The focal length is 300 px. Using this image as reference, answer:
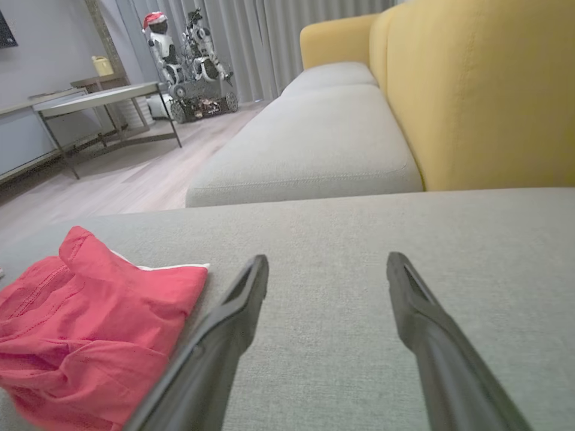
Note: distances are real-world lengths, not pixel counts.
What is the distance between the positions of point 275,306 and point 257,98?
3.85 metres

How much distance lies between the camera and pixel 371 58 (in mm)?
2336

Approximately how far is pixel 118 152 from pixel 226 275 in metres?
2.69

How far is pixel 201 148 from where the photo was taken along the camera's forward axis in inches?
91.26

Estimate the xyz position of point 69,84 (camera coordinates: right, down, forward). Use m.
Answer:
(-1.941, -1.164, 2.900)

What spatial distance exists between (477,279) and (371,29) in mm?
2563

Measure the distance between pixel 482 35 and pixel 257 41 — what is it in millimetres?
3553

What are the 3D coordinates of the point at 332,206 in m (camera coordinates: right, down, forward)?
(0.066, -0.013, 0.436)

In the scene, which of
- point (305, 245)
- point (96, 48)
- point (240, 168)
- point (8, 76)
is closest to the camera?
point (305, 245)

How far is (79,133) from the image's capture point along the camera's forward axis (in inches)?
99.87

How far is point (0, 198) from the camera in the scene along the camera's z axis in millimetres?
2156

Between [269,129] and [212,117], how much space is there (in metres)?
2.62

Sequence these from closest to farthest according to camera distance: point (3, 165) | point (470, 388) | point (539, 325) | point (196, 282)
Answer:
point (470, 388) → point (539, 325) → point (196, 282) → point (3, 165)

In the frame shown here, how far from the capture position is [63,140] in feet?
7.89

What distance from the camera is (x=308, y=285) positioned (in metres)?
0.29

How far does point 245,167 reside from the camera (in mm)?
726

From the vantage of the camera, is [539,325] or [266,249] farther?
[266,249]

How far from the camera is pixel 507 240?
29.2 centimetres

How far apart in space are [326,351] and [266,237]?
18.7cm

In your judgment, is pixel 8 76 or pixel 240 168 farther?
pixel 8 76

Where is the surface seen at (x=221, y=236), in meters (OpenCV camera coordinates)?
(-0.088, 0.029, 0.409)

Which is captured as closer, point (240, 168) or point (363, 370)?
point (363, 370)

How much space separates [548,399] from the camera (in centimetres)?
16.1
